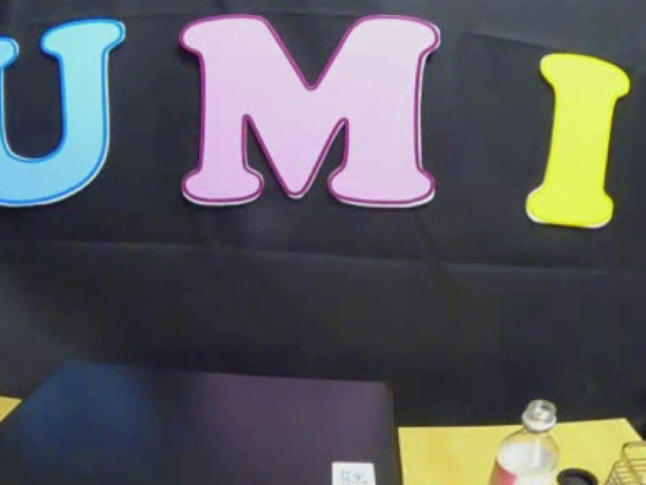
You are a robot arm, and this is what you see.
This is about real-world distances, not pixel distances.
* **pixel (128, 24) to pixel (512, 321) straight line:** 32.1 inches
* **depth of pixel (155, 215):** 31.4 inches
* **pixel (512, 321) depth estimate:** 33.9 inches
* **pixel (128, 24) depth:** 28.7 inches
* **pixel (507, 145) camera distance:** 31.3 inches
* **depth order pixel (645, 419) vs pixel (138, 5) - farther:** Pixel (645, 419)
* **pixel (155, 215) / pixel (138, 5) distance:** 14.9 inches
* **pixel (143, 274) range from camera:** 32.2 inches
